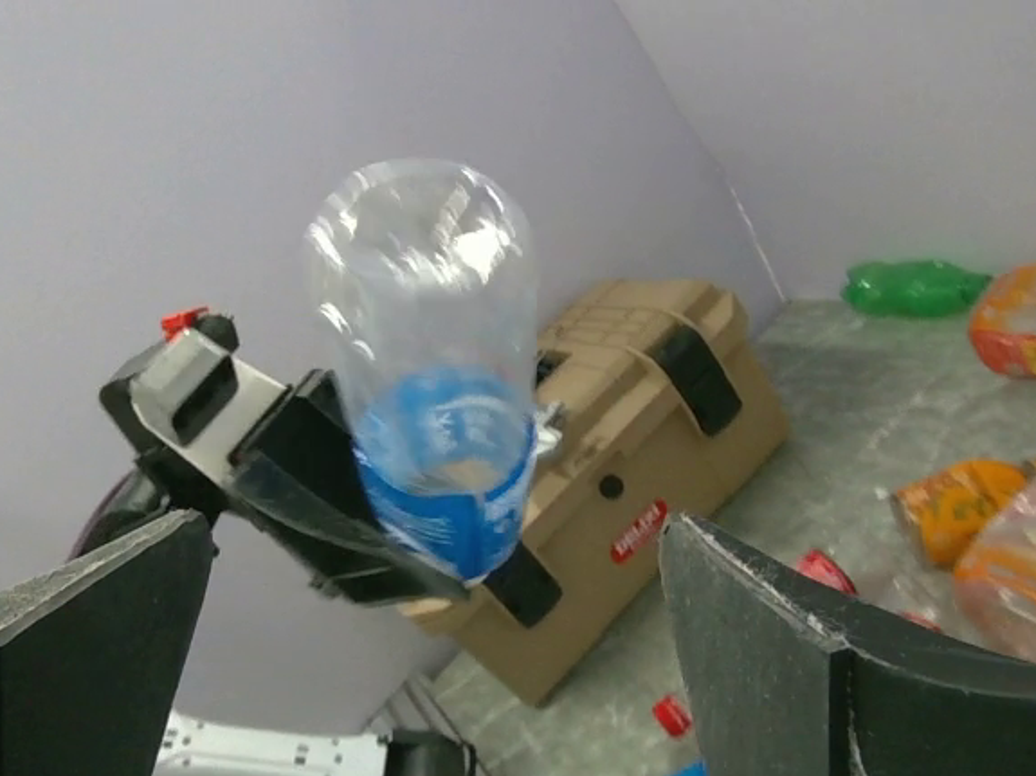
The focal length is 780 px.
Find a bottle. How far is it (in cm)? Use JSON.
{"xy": [420, 256], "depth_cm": 21.4}
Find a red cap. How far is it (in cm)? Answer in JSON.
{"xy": [671, 712], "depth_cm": 62.5}
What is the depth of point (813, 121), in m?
0.83
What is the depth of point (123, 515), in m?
0.47
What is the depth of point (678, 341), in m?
0.74
